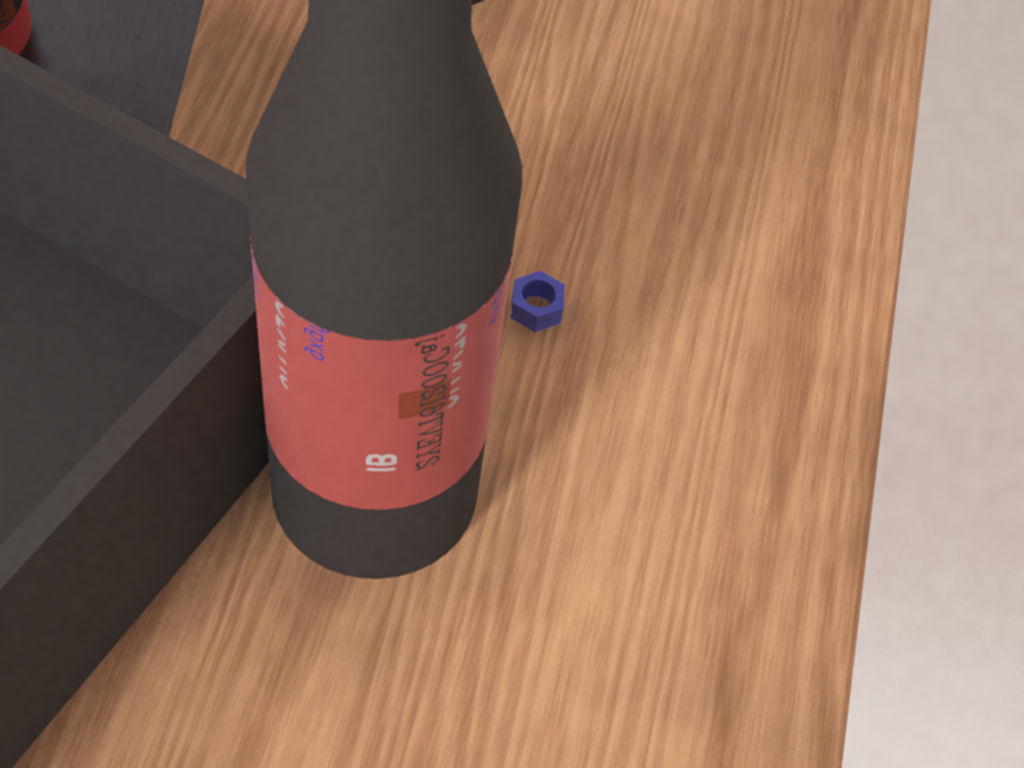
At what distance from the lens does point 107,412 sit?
44.7 centimetres

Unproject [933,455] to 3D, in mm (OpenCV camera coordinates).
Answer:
(380, 65, 1375)

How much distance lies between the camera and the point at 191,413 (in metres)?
0.380

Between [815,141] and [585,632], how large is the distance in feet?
0.693

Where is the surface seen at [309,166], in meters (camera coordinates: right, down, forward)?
(-0.040, -0.043, 0.304)

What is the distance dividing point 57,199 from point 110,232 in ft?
0.065

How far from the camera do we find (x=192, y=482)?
15.83 inches

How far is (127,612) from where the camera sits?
1.333 ft

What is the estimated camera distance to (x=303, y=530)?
0.418 metres

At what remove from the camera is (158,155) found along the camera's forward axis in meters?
0.409

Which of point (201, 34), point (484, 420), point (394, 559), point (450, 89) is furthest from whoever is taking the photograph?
point (201, 34)

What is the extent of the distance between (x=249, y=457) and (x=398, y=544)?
0.170 ft

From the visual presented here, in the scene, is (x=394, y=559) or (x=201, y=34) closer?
(x=394, y=559)

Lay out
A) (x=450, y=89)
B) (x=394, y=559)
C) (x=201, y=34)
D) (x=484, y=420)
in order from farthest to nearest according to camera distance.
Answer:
1. (x=201, y=34)
2. (x=394, y=559)
3. (x=484, y=420)
4. (x=450, y=89)

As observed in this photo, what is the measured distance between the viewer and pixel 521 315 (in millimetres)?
478

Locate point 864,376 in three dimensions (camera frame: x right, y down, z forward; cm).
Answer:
(11.2, -0.2, 48.3)

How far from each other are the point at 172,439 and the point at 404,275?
0.313 feet

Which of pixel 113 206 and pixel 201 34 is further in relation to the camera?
pixel 201 34

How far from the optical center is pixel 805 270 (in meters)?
0.505

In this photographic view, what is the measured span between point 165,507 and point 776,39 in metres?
0.301

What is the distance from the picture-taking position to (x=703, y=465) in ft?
1.505

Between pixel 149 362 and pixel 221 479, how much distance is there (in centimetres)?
5.8
